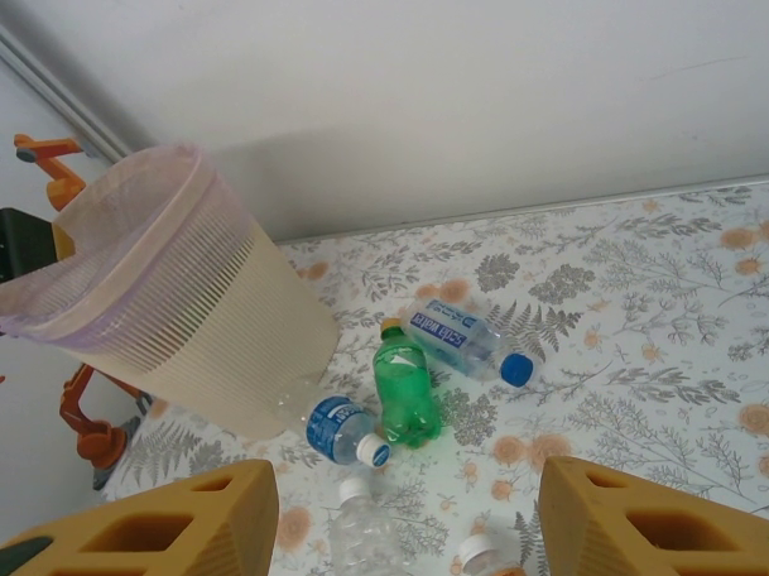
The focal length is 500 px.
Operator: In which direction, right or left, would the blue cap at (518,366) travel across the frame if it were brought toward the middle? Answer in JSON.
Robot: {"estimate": "left"}
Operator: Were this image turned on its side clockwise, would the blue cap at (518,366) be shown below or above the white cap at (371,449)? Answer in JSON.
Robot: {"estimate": "below"}
